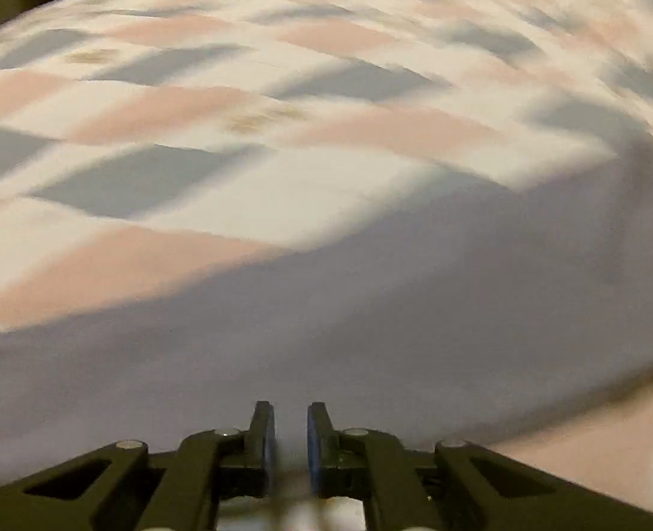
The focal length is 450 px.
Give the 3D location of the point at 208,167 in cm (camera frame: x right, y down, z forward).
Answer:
(-9.5, -8.1, 34.8)

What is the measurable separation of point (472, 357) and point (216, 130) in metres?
0.309

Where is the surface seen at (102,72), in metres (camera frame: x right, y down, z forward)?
(-0.300, -0.273, 0.516)

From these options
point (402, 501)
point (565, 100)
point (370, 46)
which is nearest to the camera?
point (402, 501)

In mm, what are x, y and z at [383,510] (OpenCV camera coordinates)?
(10, 40, 65)

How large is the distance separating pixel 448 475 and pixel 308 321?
0.480ft

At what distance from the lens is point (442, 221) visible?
0.276 metres

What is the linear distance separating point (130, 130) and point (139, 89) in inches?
3.96

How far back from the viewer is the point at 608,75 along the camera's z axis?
0.541 meters

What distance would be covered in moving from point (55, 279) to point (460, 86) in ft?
1.495

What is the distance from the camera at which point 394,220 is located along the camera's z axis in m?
0.280

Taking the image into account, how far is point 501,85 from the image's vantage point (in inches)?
18.66

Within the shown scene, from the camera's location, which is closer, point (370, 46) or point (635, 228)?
point (635, 228)

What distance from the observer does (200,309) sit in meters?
0.229

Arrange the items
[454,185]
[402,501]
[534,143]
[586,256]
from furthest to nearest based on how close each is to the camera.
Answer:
1. [534,143]
2. [454,185]
3. [586,256]
4. [402,501]

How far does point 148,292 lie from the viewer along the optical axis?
24.9 cm

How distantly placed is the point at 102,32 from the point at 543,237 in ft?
2.317

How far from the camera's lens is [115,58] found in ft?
1.783

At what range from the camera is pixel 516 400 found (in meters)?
0.199

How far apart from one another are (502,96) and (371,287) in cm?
34.4

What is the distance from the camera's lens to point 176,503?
0.065m

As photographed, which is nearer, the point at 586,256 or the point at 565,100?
the point at 586,256

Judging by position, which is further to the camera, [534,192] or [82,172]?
[82,172]
